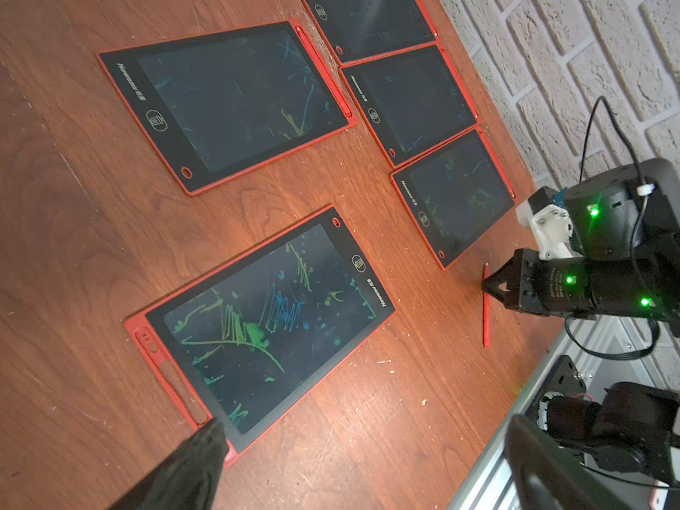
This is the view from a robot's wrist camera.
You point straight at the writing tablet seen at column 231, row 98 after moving 5.8 inches left and 3.8 inches up.
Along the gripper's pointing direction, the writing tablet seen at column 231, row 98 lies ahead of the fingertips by 11.2 inches.
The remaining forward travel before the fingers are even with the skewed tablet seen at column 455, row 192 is 14.2 inches.
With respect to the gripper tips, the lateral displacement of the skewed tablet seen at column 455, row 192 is 5.1 inches right.
